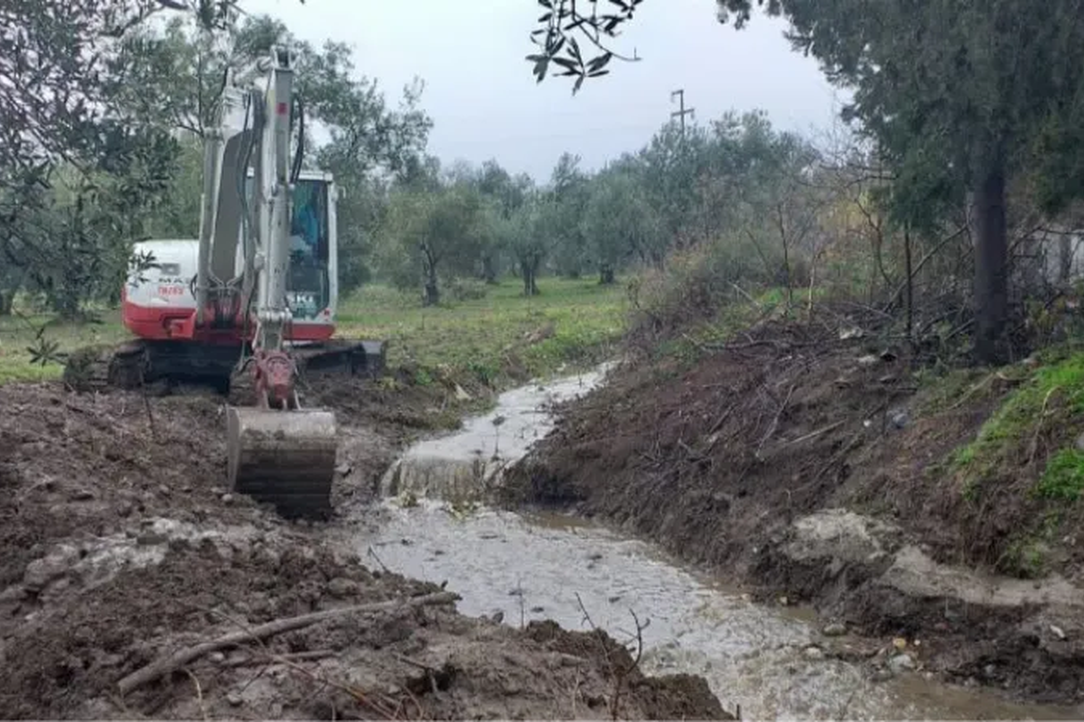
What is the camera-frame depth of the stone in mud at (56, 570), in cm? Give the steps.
Opposite edges: (24, 584), (81, 547)
Actual size across the view: about 38.7 cm
Size in pixels = sqrt((81 - 24)^2 + (584 - 547)^2) = 68 px
Focal length: about 1180 px
Distance = focal length * actual size / size in pixels = 1180 * 38.7 / 68 = 671.6 cm
